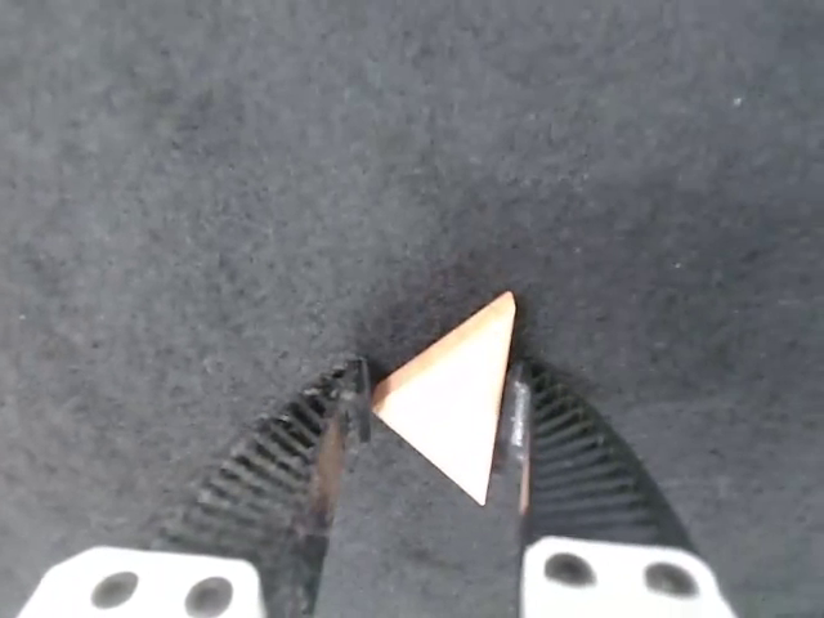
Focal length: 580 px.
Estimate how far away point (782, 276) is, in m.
0.103
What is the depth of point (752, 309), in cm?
10.7
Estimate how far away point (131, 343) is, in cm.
11.6
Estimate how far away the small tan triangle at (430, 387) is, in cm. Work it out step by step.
Physical span ~ 2.3 cm
Endpoints: (384, 380), (501, 398)
Span in the image = sqrt((501 - 384)**2 + (398 - 380)**2) = 118 px
Depth = focal length * physical span / span in the image = 580 * 2.3 / 118 = 11.3 cm
